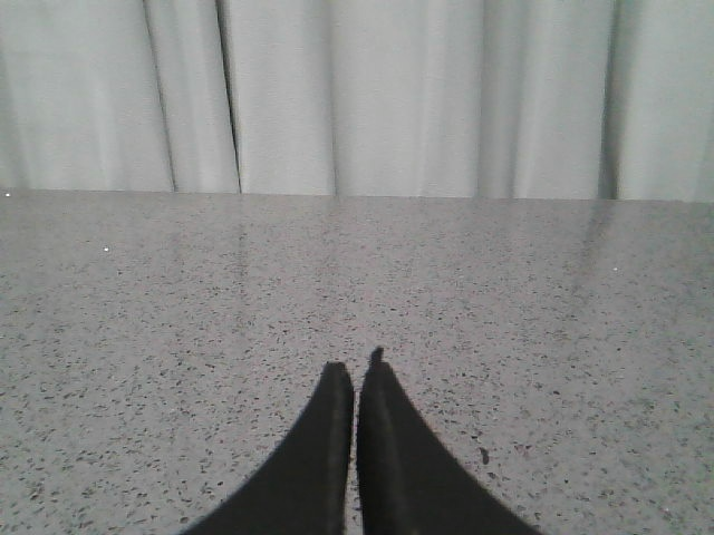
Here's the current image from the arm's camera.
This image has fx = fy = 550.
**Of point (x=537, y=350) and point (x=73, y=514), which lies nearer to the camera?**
point (x=73, y=514)

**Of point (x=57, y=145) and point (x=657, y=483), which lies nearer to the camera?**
point (x=657, y=483)

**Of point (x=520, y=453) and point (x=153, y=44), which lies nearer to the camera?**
point (x=520, y=453)

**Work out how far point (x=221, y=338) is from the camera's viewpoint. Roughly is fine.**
around 13 inches

